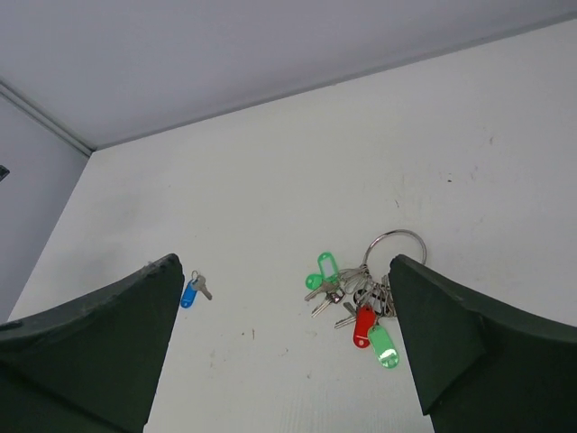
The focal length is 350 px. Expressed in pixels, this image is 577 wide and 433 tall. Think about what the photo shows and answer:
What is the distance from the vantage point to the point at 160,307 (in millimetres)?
122

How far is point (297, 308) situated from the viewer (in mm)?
469

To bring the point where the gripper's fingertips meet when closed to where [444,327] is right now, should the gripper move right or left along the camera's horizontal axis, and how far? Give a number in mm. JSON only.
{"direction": "right", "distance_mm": 45}

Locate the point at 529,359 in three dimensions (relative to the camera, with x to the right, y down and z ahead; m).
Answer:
(0.044, 0.026, 0.063)

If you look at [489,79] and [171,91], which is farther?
[171,91]

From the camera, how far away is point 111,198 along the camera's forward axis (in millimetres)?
801

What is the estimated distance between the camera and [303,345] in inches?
17.35

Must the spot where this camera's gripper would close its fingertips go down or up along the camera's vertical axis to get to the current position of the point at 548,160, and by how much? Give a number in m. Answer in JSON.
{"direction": "up", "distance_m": 0.089}

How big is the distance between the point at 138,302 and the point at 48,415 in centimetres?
3.8

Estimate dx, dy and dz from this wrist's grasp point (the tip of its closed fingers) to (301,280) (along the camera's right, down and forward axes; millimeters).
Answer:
(18, 68, 336)

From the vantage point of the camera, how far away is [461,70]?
550 mm

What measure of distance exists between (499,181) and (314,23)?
0.403 m

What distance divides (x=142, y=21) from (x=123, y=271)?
0.463 meters

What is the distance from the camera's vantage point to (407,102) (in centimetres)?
56.5

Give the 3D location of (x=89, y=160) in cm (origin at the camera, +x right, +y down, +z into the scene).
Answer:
(-53.8, -15.8, 93.5)

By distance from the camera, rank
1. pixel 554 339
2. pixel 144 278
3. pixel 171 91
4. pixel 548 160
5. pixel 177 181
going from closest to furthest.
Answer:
pixel 554 339
pixel 144 278
pixel 548 160
pixel 177 181
pixel 171 91

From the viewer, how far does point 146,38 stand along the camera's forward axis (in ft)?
2.195

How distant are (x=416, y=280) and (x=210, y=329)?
1.463ft

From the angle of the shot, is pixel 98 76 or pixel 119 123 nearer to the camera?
pixel 98 76

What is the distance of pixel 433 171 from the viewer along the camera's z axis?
483 millimetres

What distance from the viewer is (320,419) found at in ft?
1.279

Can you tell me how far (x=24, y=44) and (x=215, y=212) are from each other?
0.548 metres

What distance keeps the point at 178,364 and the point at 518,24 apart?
738mm

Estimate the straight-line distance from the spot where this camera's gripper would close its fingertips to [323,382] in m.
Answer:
0.314

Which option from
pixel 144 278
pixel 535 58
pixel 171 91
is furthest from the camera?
pixel 171 91

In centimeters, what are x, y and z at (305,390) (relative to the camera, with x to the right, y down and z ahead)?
(1.8, 20.2, 41.3)

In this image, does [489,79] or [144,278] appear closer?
[144,278]
